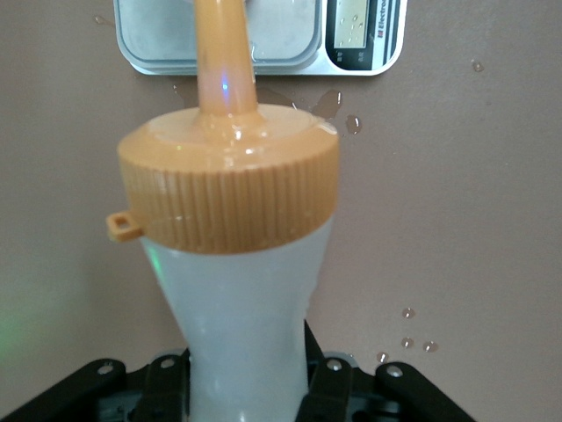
deeper object, the sauce bottle at (241, 300) vs the spot at pixel (480, 166): the spot at pixel (480, 166)
deeper object, the spot at pixel (294, 18) vs the spot at pixel (98, 57): the spot at pixel (98, 57)
deeper object, the spot at pixel (388, 338) vs the spot at pixel (321, 54): the spot at pixel (388, 338)
the spot at pixel (541, 163) range from camera: 0.25 m
distance from camera to the spot at pixel (540, 326): 0.28 m
